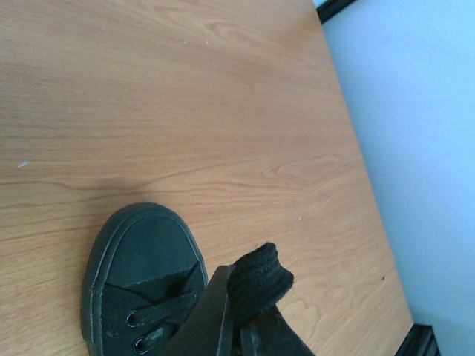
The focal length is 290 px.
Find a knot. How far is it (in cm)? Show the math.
Position in the image: (257, 282)
Edges: (229, 298), (282, 267)
Size in the image = √((282 - 229)² + (298 - 267)²) = 61 px
Physical size ≈ 1.6 cm
Distance = focal length · physical size / size in the image = 290 · 1.6 / 61 = 7.6 cm
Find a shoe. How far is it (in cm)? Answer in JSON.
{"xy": [145, 279], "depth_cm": 17.9}
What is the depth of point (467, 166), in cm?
52.2
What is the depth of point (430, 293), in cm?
57.8
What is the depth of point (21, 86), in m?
0.199
